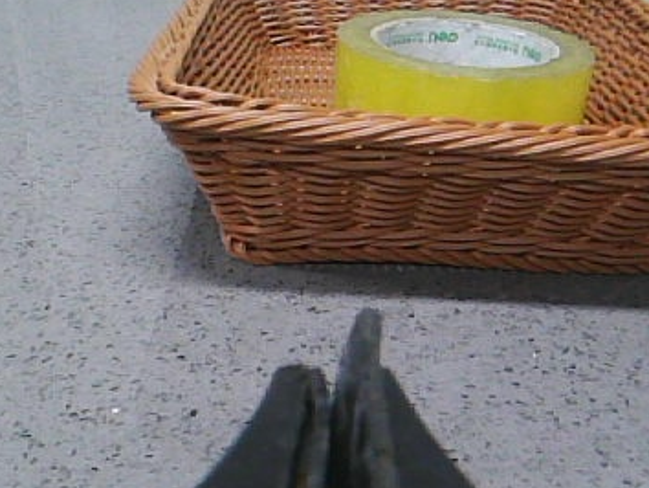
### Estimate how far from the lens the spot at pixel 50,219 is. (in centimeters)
35.0 cm, roughly.

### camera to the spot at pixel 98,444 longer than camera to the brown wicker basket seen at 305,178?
no

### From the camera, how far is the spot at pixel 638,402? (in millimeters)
About 264 mm.

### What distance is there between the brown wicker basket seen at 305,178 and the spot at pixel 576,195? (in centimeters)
Just about 8.9 cm.

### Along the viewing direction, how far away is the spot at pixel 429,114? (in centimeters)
About 34.4 cm.

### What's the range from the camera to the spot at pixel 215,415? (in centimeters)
The camera is 24.7 cm from the spot at pixel 215,415.

